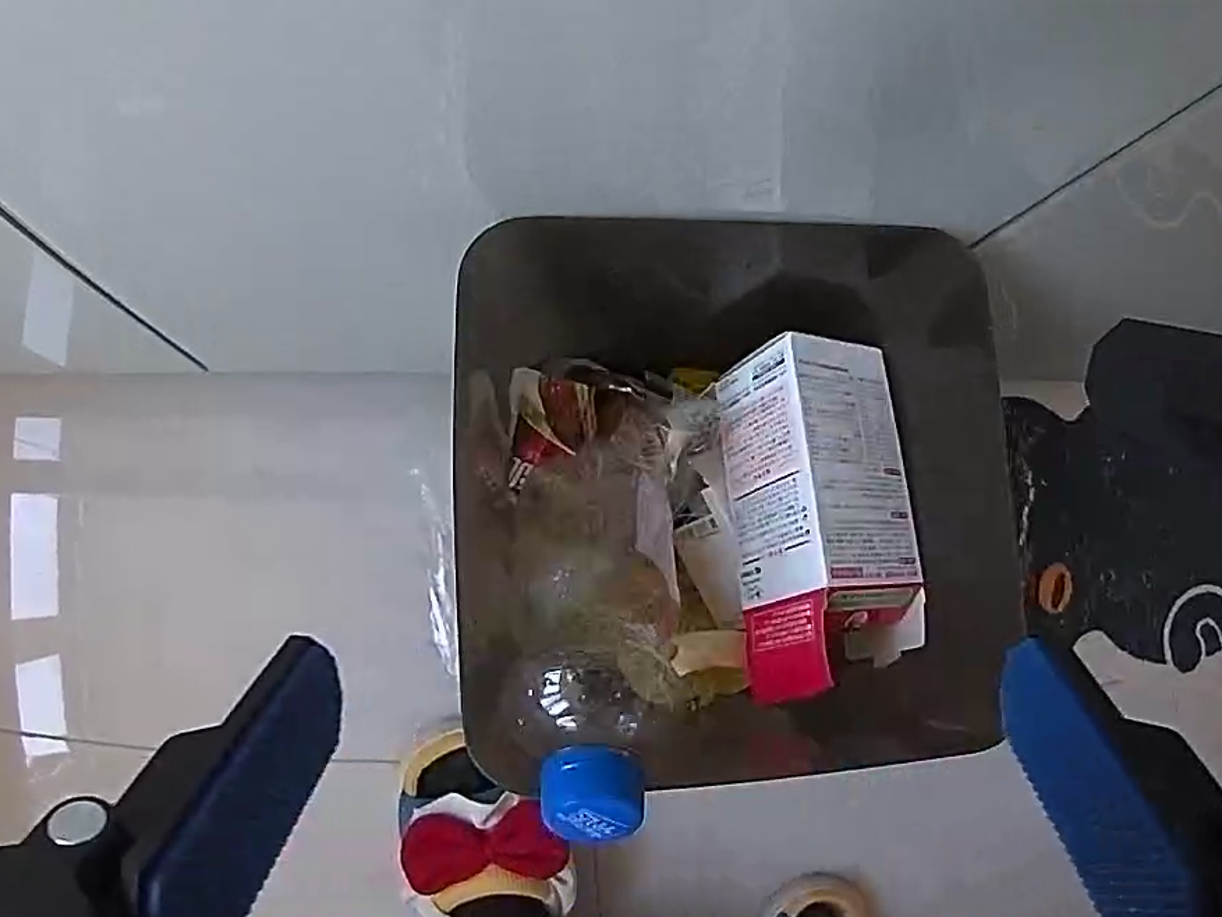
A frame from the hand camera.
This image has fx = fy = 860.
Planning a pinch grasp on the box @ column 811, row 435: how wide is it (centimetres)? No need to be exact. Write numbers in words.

Seven centimetres.

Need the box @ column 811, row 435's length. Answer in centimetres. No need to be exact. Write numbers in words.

Thirteen centimetres.

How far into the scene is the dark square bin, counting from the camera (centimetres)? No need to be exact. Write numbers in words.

Thirty-five centimetres.

